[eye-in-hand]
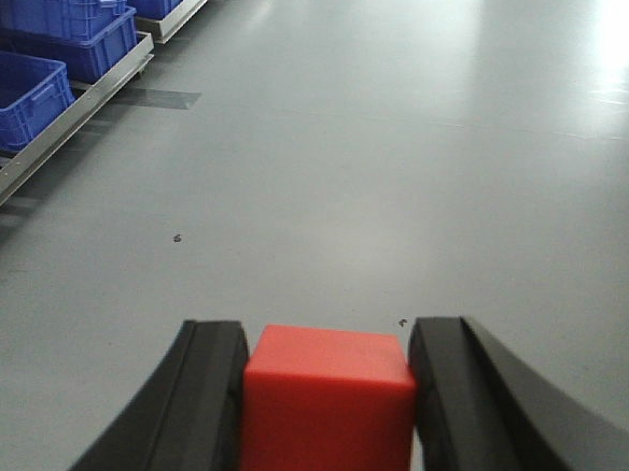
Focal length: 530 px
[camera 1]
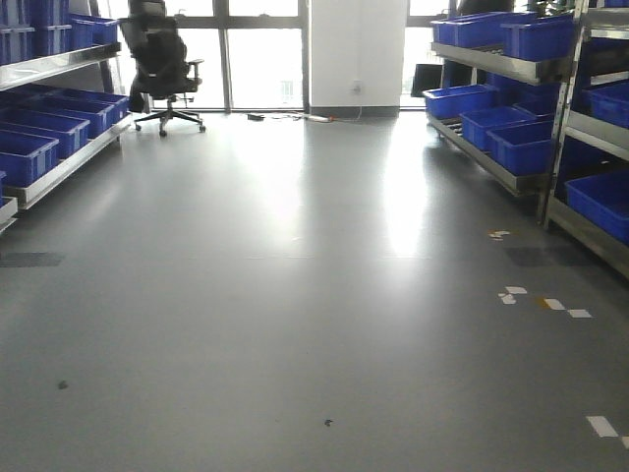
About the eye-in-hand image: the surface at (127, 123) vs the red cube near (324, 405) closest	the red cube near (324, 405)
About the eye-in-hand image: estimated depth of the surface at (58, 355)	1.41 metres
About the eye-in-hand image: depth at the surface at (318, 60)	2.38 metres
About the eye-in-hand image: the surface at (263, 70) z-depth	2.37 metres
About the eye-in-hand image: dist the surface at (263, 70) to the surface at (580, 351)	1.75 metres
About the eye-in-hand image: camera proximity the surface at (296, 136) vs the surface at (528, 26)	the surface at (296, 136)
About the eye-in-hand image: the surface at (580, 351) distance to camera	1.22 metres
